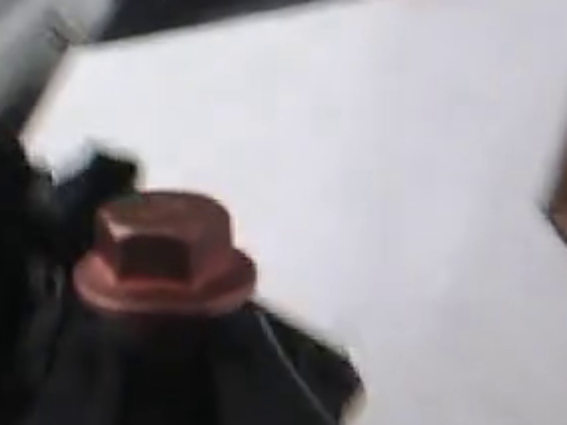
Query: Please tell me whether pixel 540,122 or pixel 220,16 is farther from the camera. Answer in a sentence.
Result: Seen from the camera, of pixel 540,122 and pixel 220,16 the further one is pixel 220,16.
Query: Estimate the real-world distance between pixel 288,82 and pixel 430,240. Answer in m. Answer in a sentence.
Result: Pixel 288,82 and pixel 430,240 are 0.137 m apart.
Query: distance from camera to pixel 430,240? Answer in m. Answer in a sentence.
Result: Pixel 430,240 lies at roughly 0.425 m from the camera.
